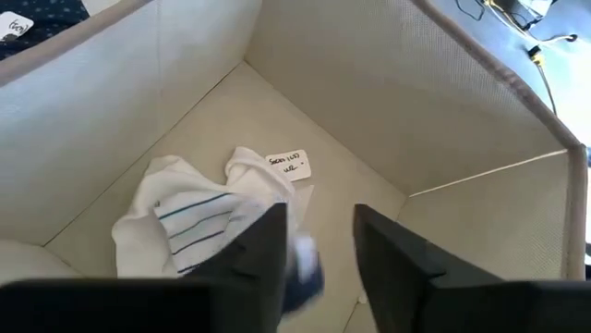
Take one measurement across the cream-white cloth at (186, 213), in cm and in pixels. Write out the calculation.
True size ≈ 19.8 cm
Opposite edges: (114, 224), (309, 197)
Size in pixels = √((309 − 114)² + (224 − 197)²) = 197 px
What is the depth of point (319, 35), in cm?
28.2
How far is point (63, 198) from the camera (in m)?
0.219
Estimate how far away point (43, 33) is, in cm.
29.4
